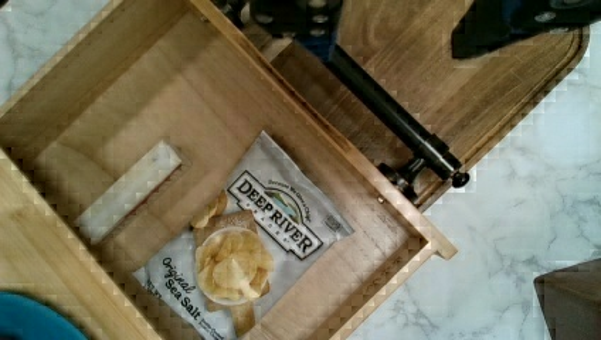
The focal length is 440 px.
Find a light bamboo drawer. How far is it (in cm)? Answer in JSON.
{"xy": [163, 106], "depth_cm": 46.5}
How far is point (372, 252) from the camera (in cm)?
43.1
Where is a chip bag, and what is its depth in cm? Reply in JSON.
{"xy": [241, 240], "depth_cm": 40.5}
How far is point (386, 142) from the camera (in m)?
0.455
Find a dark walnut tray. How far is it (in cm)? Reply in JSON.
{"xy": [481, 91], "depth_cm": 45.0}
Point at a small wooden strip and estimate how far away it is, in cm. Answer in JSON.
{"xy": [128, 190], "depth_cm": 42.1}
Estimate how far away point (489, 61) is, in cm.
45.2
